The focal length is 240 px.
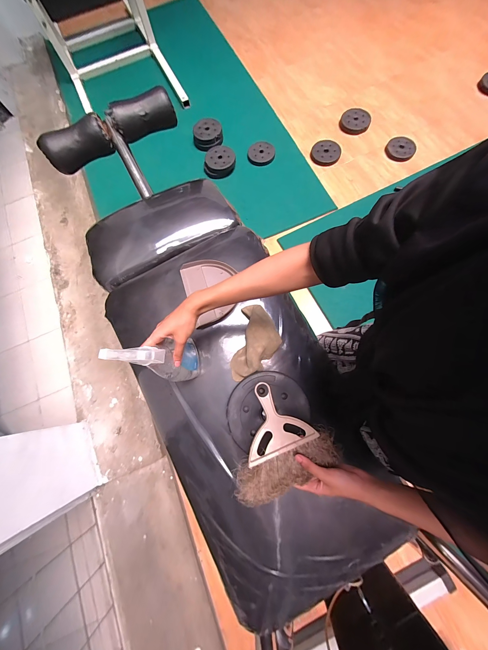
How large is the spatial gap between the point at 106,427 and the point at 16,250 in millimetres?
1523

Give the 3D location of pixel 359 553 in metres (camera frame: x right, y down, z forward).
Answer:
(0.237, 0.466, 0.494)

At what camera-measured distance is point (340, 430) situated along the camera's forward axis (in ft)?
1.748

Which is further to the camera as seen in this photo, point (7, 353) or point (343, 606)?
point (7, 353)

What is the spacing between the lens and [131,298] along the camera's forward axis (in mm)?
624

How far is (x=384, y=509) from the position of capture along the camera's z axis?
34.2cm

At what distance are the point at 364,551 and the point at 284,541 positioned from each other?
170mm

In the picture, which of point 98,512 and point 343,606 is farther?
point 98,512

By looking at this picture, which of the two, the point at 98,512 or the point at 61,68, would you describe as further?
the point at 61,68

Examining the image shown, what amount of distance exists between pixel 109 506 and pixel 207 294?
1.183 metres

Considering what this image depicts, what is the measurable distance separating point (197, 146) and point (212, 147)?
127mm

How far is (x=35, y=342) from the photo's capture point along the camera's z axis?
1.527 meters

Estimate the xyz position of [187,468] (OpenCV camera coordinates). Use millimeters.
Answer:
(-128, 326, 557)

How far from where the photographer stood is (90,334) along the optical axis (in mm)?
1240

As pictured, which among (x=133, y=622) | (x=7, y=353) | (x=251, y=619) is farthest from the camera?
(x=7, y=353)

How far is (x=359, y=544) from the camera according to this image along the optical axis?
500mm

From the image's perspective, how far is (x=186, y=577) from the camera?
0.984 meters

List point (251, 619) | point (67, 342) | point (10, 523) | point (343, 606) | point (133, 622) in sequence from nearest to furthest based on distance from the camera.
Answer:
point (251, 619)
point (343, 606)
point (10, 523)
point (133, 622)
point (67, 342)

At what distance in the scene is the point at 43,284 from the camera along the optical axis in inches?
65.64

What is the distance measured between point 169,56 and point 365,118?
1.628 metres

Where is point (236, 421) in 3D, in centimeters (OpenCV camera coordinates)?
(-1.3, 19.7, 49.6)

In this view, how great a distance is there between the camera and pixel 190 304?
1.339 ft

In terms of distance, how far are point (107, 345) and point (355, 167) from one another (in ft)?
5.645
